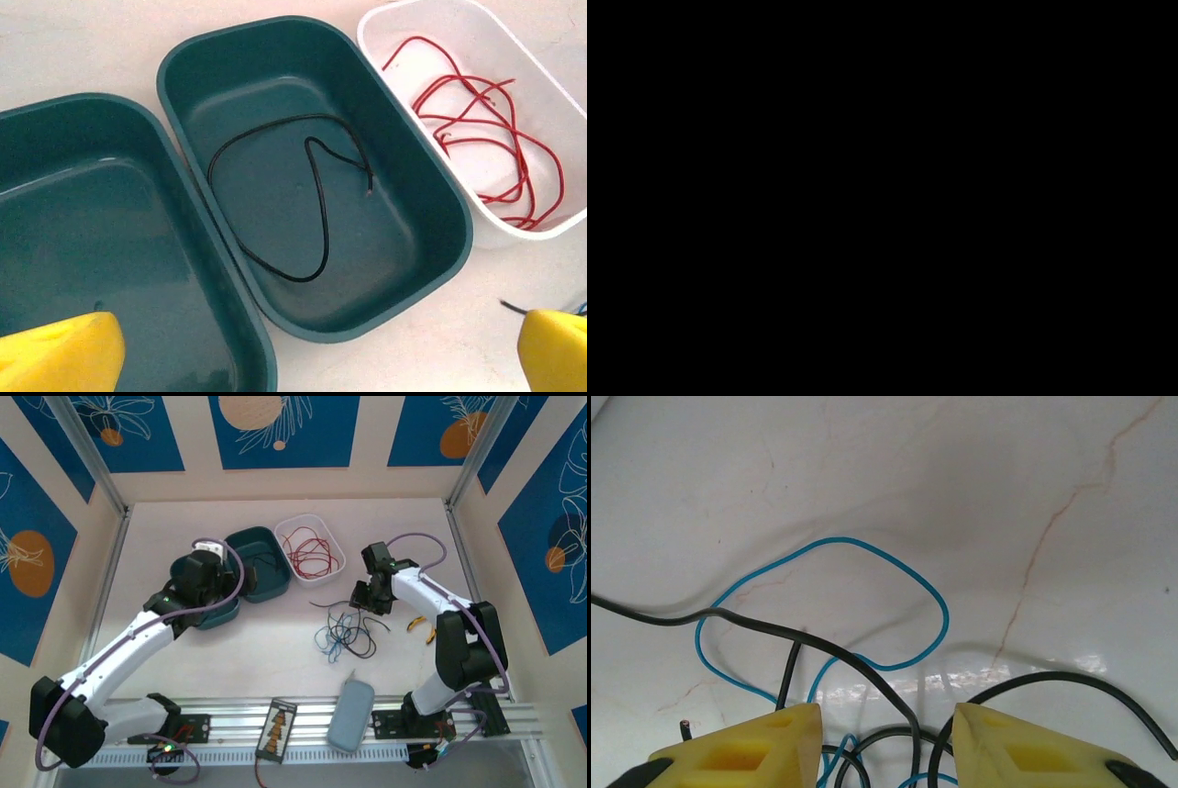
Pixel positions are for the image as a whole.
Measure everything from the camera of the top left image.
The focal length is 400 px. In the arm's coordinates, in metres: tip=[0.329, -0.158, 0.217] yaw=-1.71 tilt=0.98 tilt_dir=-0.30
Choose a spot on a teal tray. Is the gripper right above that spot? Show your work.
Teal tray: pixel (284, 20)
Going straight down, the gripper lands at: (261, 373)
Error right in the picture ≈ 0.001 m
Error up in the picture ≈ 0.263 m
Picture right, in the arm's axes = (cos(yaw), sin(yaw)) = (cos(-1.71), sin(-1.71)) = (-0.139, -0.990)
Picture up, in the arm's axes = (-sin(yaw), cos(yaw)) = (0.990, -0.139)
Move = error right · picture right + error up · picture up = 0.001 · (-0.139, -0.990) + 0.263 · (0.990, -0.139) = (0.260, -0.038) m
New position = tip + move = (0.329, -0.158) + (0.260, -0.038) = (0.589, -0.196) m
Length of the move = √(0.260² + (-0.038)²) = 0.263 m
Lined up (within 0.02 m)? 0.263 ≥ 0.02, so no
